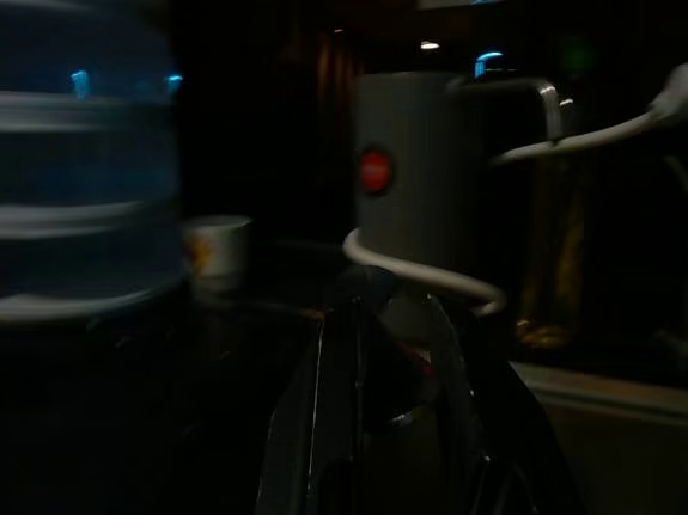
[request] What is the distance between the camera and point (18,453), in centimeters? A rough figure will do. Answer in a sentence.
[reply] The distance from the camera to point (18,453) is 30 centimeters.
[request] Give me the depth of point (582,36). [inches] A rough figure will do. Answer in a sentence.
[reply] Point (582,36) sits 16 inches from the camera.
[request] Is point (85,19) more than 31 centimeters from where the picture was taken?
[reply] Yes
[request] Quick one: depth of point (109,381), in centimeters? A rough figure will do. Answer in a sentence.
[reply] In this image, the depth of point (109,381) is roughly 38 centimeters.
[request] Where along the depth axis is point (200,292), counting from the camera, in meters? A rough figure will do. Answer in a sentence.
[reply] In this image, the depth of point (200,292) is roughly 0.56 meters.
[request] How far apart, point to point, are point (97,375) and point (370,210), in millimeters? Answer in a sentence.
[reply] Point (97,375) and point (370,210) sit about 260 millimeters from each other.
